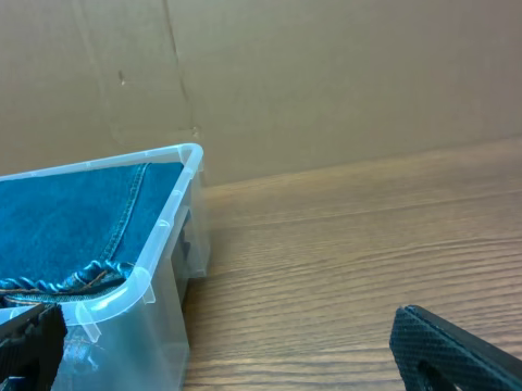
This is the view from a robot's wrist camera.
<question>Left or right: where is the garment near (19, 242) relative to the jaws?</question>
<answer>left</answer>
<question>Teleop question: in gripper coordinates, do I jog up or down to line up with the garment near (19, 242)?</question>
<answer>Down</answer>
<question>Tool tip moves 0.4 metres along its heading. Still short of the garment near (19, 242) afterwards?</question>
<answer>No</answer>
